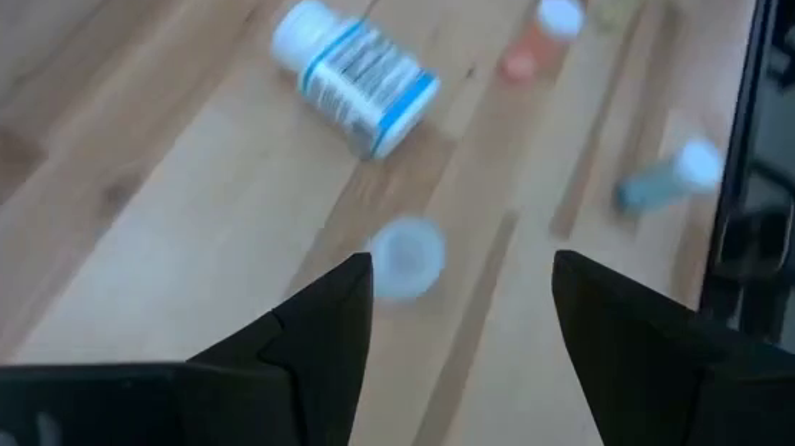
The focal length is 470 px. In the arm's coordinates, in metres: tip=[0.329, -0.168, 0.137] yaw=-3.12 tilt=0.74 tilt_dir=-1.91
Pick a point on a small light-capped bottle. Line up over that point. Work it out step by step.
Small light-capped bottle: at (405, 258)
Going straight down, the gripper lands at: (355, 318)
Gap right in the image ≈ 0.009 m
Gap up in the image ≈ 0.021 m
Image right, in the arm's axes = (cos(yaw), sin(yaw)) = (cos(-3.12), sin(-3.12)) = (-1.000, -0.022)
Image up, in the arm's axes = (-sin(yaw), cos(yaw)) = (0.022, -1.000)
Move = gap right · image right + gap up · image up = 0.009 · (-1.000, -0.022) + 0.021 · (0.022, -1.000) = (-0.009, -0.021) m
Goal = tip + move = (0.329, -0.168) + (-0.009, -0.021) = (0.320, -0.189) m
Distance to move = √((-0.009)² + (-0.021)²) = 0.023 m
Lined up before the move (within 0.02 m)? 0.023 ≥ 0.02, so no
